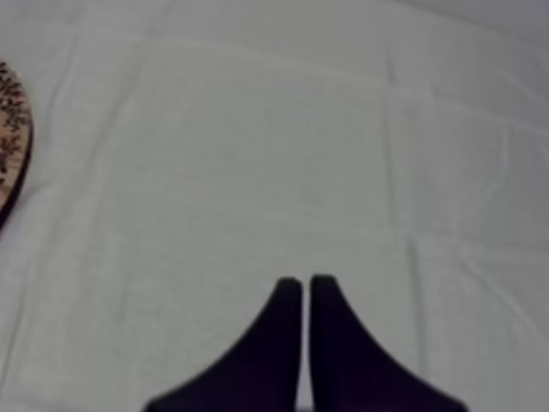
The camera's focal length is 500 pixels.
Guess how far the spot at pixel 313,131 is from the lens. 0.41 m.
Give me the range from the camera to the spot at pixel 96,225. 0.32 m.
How far does the spot at pixel 454,36 lie from the point of view of this shot? 0.56 m.
Would you say the spot at pixel 512,62 sits under 0.3 m away from the camera? Reply YES or NO. NO.
Tell me the distance from the camera to the spot at pixel 213,31. 0.48 m.
